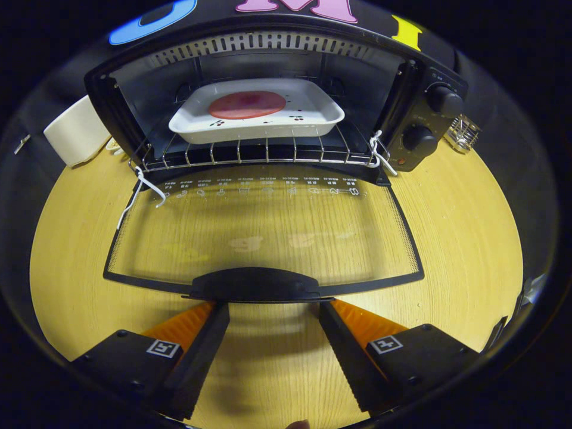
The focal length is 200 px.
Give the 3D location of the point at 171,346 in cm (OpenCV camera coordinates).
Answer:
(-5.2, 6.9, 5.7)

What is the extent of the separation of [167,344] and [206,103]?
0.788 feet

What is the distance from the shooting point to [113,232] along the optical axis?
6.39 inches

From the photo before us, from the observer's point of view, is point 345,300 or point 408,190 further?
point 408,190

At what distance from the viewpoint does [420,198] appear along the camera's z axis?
0.21m

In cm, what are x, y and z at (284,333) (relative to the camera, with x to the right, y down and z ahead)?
(0.0, 10.8, 12.8)

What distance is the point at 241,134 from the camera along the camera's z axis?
0.13 metres

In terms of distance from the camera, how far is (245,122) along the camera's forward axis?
146mm

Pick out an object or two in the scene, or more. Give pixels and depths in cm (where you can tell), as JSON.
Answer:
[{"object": "pale wooden table", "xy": [454, 238]}, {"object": "white block", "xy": [77, 130]}, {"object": "toaster oven", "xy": [412, 103], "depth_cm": 11.4}, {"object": "small wire rack", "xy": [463, 132]}]

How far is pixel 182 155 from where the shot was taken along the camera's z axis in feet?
0.46

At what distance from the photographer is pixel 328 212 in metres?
0.18

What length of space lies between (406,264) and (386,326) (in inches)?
3.85

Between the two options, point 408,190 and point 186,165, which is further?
point 408,190

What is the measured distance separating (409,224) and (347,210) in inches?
3.12

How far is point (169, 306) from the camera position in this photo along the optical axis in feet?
0.43

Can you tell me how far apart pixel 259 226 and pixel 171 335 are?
125mm

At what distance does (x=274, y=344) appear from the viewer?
123 mm

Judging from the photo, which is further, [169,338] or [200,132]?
[200,132]
